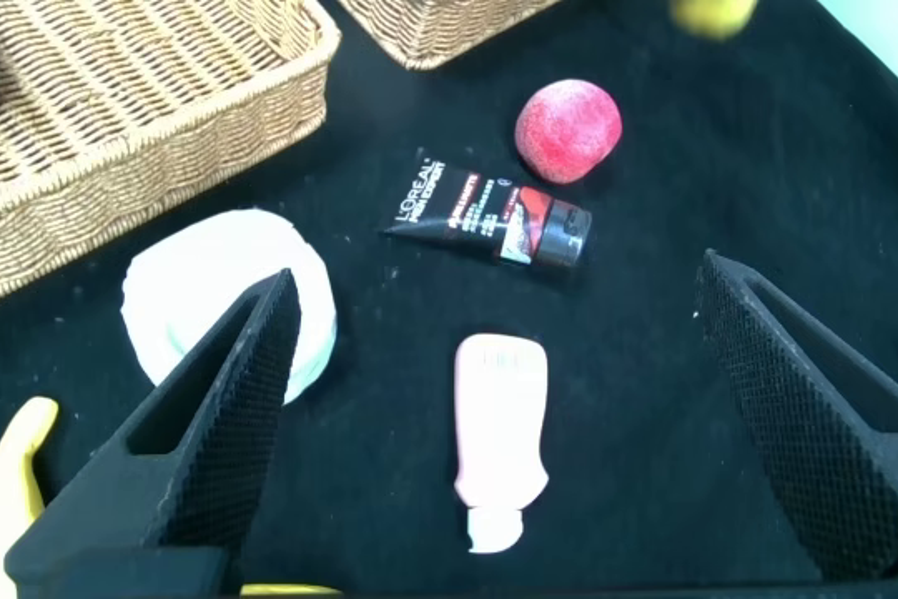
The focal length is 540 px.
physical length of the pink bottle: 11.4 cm
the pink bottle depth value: 29.1 cm
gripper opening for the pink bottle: 4.6 cm
